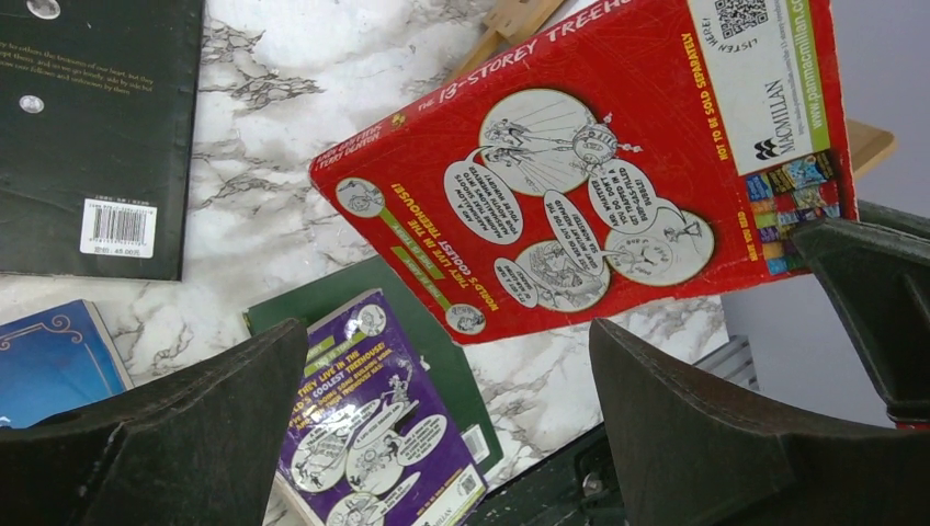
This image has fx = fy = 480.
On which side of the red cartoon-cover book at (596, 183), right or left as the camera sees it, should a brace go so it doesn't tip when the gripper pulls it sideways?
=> left
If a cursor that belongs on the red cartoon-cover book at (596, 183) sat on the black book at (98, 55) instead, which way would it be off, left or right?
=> left
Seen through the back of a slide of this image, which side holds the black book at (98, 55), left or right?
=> right
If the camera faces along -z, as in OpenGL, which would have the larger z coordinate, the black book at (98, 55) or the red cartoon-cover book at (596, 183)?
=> the red cartoon-cover book
